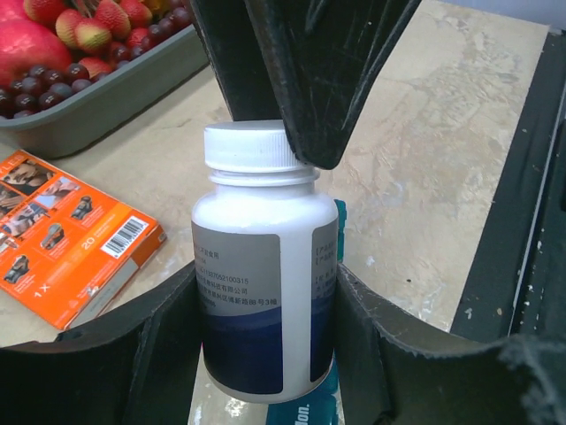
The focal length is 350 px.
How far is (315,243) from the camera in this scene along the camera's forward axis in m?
0.107

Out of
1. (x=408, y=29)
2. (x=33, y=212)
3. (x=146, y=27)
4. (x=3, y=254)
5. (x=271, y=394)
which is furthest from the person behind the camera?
(x=408, y=29)

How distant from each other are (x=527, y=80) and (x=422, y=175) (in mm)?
216

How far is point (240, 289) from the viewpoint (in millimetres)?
104

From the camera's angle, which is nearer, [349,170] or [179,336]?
[179,336]

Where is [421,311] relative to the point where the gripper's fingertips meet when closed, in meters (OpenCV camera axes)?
(0.106, 0.046, 0.104)

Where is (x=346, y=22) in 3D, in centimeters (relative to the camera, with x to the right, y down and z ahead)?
(1.5, -5.0, 8.8)

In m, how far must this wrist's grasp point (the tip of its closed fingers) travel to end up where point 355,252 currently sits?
0.147

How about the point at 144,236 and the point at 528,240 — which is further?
the point at 528,240

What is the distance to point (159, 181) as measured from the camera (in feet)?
1.073

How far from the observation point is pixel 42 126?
297mm

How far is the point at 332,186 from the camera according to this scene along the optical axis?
0.320 metres

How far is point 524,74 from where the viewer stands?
412mm

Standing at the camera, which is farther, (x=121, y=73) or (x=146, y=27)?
(x=146, y=27)

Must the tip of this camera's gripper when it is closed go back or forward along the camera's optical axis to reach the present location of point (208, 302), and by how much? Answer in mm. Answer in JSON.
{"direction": "back", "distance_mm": 37}

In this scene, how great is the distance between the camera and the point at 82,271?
0.248m

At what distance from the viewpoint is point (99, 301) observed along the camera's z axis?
0.246m

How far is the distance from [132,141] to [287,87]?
1.056 feet

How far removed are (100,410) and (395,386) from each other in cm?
5.4

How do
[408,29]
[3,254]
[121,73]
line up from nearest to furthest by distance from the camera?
[3,254] → [121,73] → [408,29]

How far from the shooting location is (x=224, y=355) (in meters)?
0.111

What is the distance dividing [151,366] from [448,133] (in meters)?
0.359

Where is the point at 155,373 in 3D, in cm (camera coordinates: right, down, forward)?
(-3.4, 4.0, 8.7)

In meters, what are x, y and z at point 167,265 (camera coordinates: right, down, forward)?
(-0.098, 0.040, 0.277)

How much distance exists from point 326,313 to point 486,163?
0.961ft

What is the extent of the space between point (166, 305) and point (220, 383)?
37 mm

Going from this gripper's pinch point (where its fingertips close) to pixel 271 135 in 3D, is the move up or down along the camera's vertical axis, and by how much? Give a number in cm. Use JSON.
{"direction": "up", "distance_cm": 4.7}
